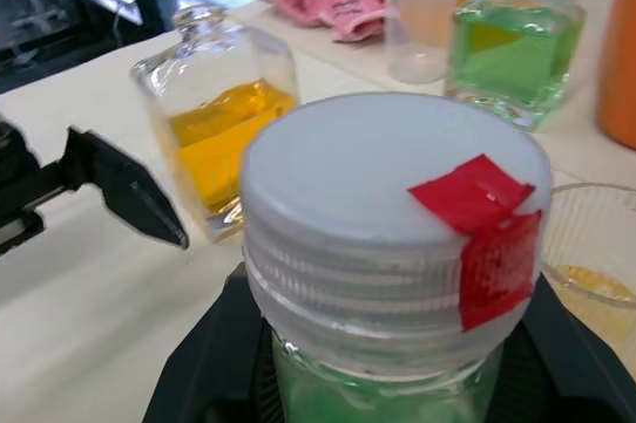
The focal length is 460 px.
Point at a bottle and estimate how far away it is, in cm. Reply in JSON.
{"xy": [516, 33], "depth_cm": 35.0}
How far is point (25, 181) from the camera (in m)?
0.177
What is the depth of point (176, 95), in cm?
26.1
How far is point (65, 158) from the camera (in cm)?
19.0
